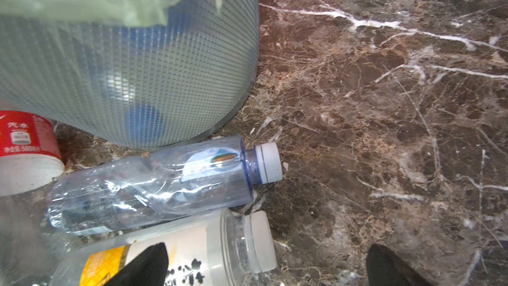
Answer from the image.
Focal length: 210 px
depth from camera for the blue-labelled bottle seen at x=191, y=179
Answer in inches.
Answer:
Roughly 6.2 in
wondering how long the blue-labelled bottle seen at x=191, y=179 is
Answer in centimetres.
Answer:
Roughly 18.0 cm
